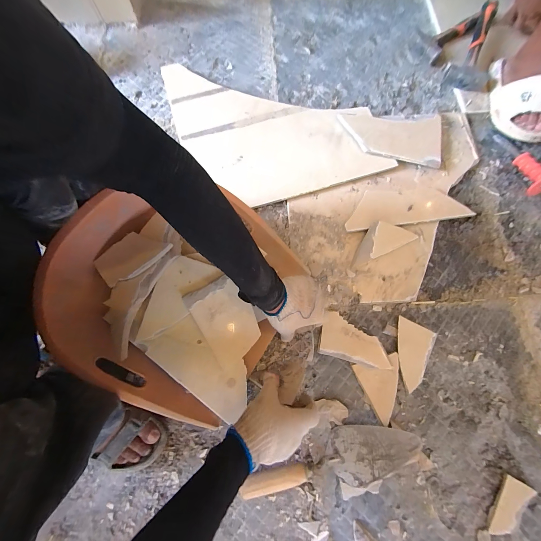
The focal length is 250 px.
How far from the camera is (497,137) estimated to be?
67.1 cm

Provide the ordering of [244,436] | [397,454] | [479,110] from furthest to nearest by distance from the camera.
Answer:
[479,110], [397,454], [244,436]

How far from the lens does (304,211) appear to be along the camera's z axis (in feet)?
1.955

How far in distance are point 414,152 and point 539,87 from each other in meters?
0.350

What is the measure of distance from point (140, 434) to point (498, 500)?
663 mm

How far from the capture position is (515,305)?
56.1 centimetres

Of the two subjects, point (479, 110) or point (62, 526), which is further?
point (479, 110)

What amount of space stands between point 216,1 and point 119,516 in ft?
4.485

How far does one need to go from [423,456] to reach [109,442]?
1.885 ft

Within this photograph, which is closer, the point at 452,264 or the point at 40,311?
the point at 40,311

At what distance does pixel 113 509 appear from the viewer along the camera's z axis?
45.6 cm

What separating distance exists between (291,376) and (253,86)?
2.509ft

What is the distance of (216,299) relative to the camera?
1.488ft

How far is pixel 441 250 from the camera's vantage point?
1.930 feet

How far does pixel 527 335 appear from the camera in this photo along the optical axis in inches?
21.44

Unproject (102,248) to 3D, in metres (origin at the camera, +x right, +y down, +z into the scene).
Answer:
(-0.315, -0.041, 0.466)

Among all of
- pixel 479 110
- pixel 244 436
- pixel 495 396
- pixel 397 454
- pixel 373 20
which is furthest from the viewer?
pixel 373 20

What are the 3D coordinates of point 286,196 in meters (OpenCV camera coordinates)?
(0.039, -0.177, 0.597)

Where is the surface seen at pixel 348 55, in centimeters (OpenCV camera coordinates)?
(23.2, -63.9, 74.1)

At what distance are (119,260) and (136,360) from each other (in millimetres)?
187

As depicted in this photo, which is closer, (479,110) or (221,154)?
(221,154)

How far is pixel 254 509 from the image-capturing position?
0.458 meters

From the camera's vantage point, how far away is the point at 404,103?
2.322 ft
